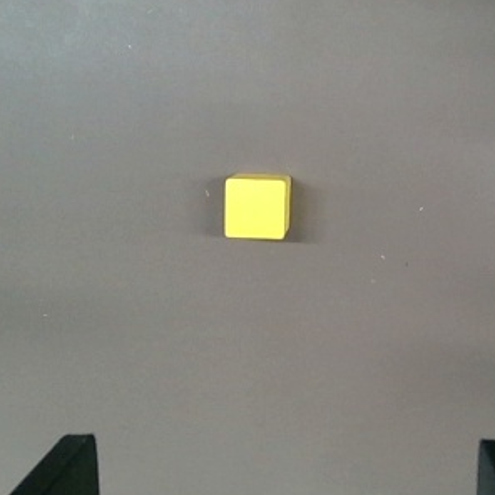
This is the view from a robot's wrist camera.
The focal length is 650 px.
Let's figure out how wide the yellow block is. In inches, please.
=> Approx. 2.1 inches.
